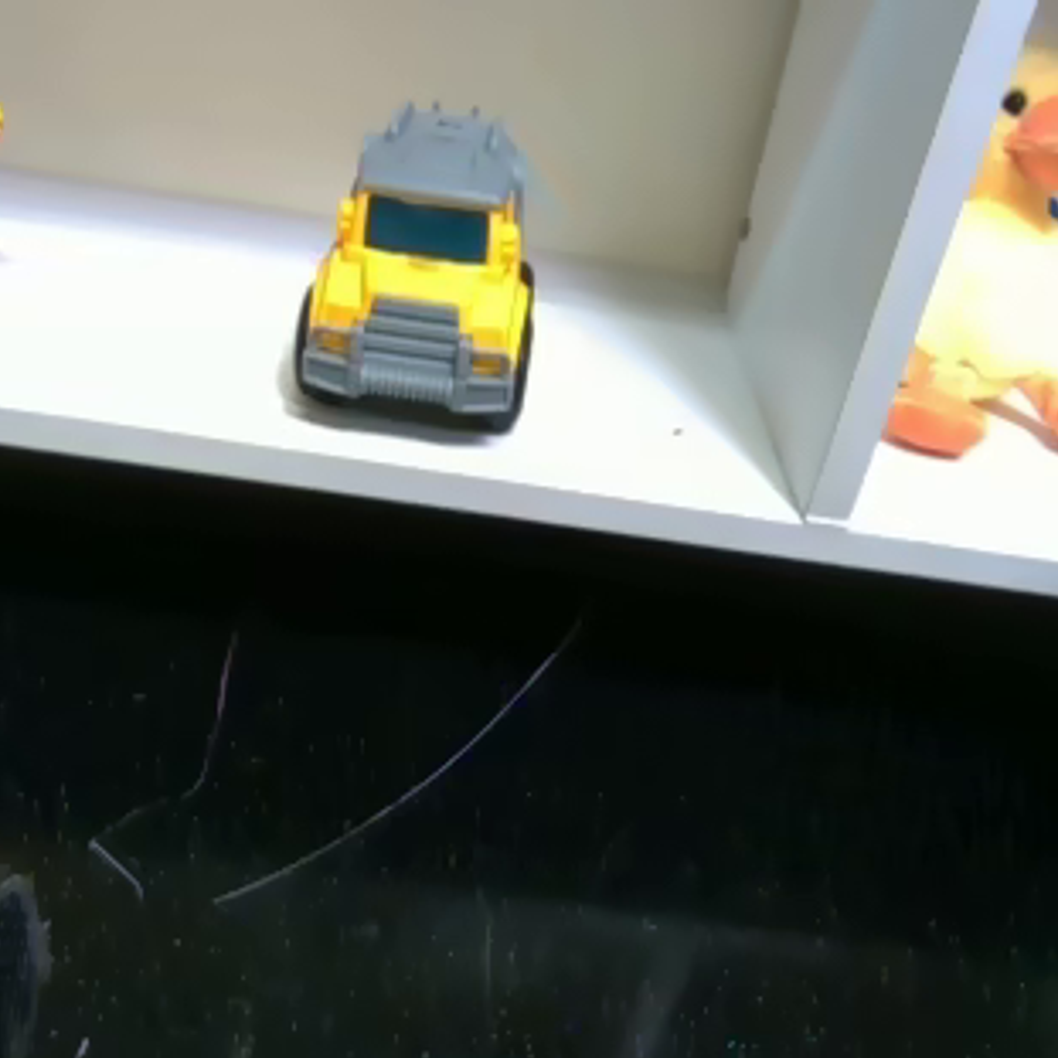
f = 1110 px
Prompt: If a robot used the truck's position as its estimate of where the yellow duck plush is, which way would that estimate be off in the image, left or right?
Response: Left.

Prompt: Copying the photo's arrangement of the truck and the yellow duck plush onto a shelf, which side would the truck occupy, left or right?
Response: Left.

